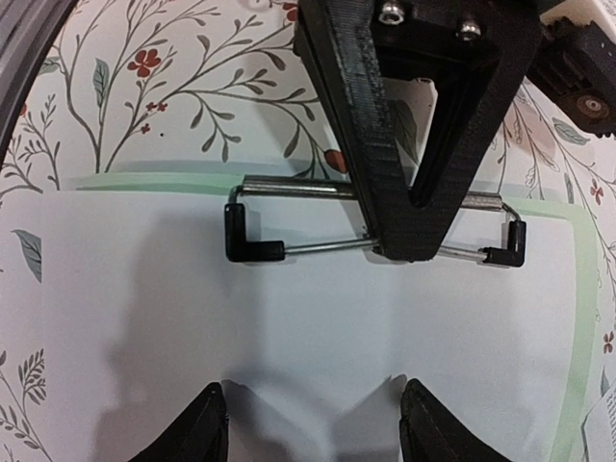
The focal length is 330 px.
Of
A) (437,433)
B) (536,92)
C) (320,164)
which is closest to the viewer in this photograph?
(437,433)

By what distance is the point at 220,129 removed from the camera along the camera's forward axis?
116 millimetres

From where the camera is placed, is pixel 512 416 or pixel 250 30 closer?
pixel 512 416

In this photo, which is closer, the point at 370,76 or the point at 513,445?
the point at 370,76

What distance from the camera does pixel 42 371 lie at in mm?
90

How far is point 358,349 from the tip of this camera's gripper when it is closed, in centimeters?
2.2

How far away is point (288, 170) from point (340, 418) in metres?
0.088

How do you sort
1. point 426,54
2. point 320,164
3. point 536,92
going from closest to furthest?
point 426,54, point 320,164, point 536,92

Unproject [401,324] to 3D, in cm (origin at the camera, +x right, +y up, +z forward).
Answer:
(3.1, -3.2, 10.5)

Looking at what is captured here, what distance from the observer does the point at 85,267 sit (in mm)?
98

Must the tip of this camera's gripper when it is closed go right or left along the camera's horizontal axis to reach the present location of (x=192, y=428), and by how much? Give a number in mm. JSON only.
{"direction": "left", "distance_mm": 29}

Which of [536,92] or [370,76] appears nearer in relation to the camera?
[370,76]

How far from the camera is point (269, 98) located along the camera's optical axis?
4.76 inches

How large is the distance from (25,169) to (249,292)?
0.376 feet

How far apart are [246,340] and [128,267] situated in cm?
4.7

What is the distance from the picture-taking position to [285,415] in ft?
0.315

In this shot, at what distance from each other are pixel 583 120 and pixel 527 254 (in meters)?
0.065

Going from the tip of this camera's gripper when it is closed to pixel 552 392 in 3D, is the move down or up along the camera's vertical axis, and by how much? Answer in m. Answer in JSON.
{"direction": "down", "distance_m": 0.020}

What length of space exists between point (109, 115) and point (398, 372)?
0.148 meters

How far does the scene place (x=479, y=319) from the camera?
10.7 cm

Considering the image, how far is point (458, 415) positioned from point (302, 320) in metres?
0.070

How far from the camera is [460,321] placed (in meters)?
0.107

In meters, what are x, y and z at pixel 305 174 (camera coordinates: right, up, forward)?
(-0.001, 0.020, 0.116)

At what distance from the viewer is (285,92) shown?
0.122 m

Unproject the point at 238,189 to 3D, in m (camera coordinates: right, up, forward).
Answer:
(-0.021, 0.012, 0.095)

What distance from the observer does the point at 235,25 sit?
0.128 meters

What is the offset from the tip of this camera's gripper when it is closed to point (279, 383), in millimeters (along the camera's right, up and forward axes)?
(-11, 3, 4)
